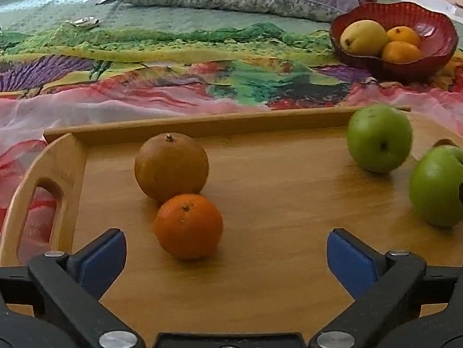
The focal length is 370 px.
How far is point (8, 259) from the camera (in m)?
0.169
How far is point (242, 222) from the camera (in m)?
0.246
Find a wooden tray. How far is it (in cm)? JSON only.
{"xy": [280, 212], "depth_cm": 25.4}
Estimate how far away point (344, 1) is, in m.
0.811
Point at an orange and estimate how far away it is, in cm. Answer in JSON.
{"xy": [188, 226], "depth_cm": 20.3}
